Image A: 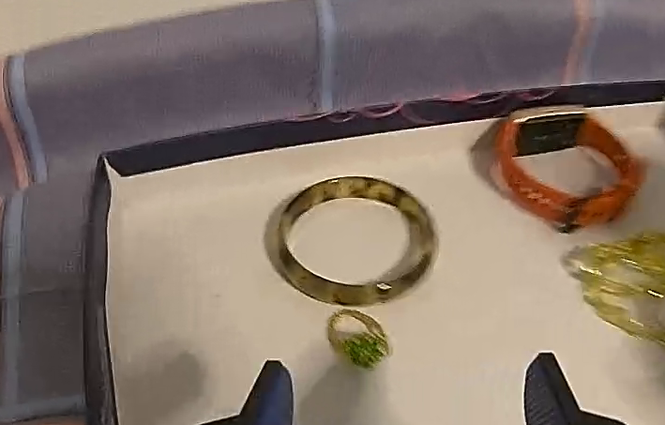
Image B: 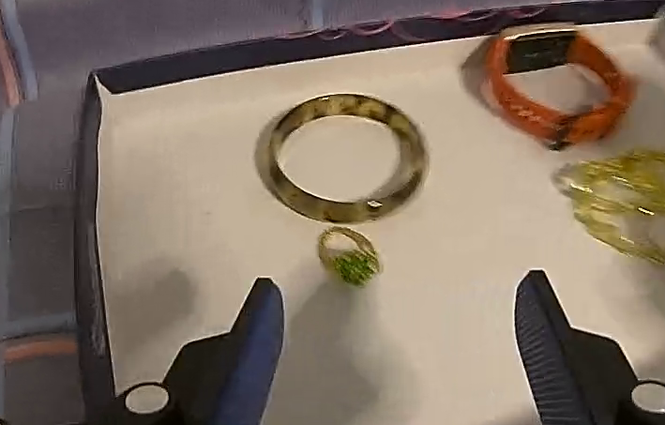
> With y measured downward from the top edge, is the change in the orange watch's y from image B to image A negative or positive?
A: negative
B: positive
B
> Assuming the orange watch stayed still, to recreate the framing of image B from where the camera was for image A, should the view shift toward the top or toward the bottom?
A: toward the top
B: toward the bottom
B
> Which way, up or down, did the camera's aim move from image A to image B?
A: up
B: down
B
